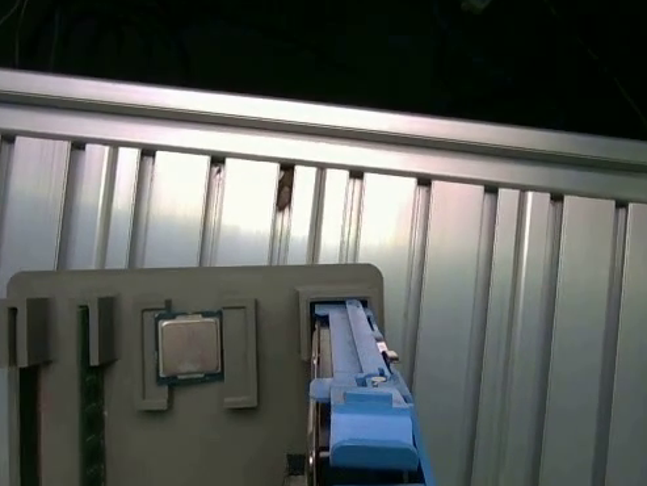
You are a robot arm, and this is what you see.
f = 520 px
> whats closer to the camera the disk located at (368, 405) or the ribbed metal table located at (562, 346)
It looks like the disk is nearer.
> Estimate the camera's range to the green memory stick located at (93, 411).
About 270mm.
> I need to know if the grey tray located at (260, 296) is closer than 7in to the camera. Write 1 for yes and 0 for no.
0
